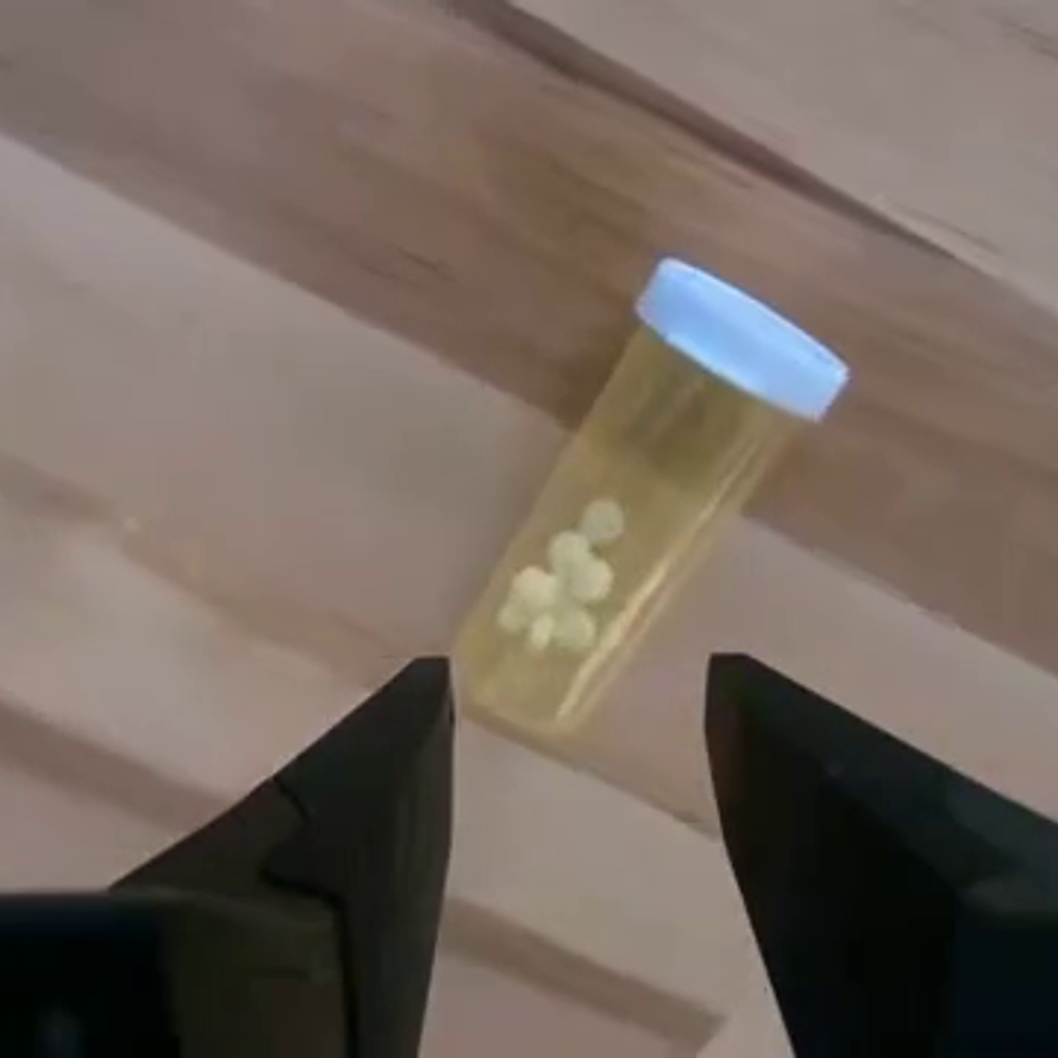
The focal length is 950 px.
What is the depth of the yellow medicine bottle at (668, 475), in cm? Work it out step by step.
Physical span ≈ 7.7 cm
Opposite edges: (530, 735), (762, 302)
Span in the image = √((762 − 530)² + (735 − 302)²) = 491 px
Depth = focal length × physical span ÷ span in the image = 950 × 7.7 ÷ 491 = 14.9 cm
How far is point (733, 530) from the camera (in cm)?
14.2
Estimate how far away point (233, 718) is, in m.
0.16
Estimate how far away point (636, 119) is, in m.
0.12
